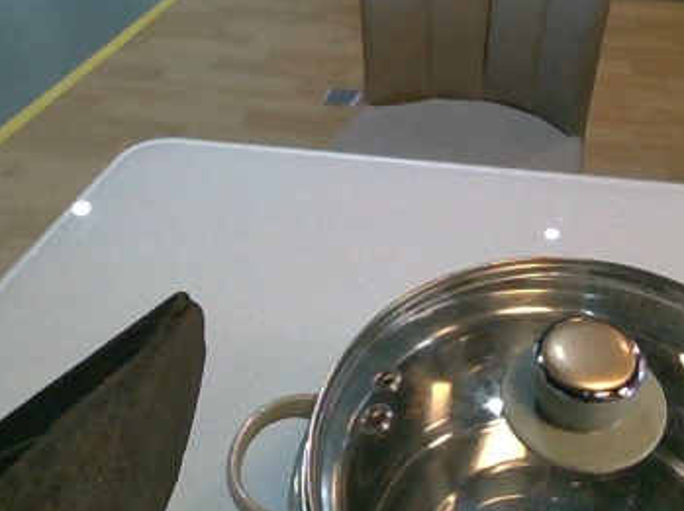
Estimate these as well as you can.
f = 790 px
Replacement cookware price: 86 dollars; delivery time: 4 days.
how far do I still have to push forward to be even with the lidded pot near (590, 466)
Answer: 14.0 centimeters
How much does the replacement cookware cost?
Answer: The replacement cookware costs 86 dollars.
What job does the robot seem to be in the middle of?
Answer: It may be about to handle the pot or its lid, though the photo alone doesn't make the task certain.
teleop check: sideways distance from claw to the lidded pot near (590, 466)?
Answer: 5.0 centimeters to the right
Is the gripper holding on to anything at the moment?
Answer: No, the dark finger at the lower left doesn't appear to be holding or touching anything.
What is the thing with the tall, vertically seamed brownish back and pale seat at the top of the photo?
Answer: It is a chair.
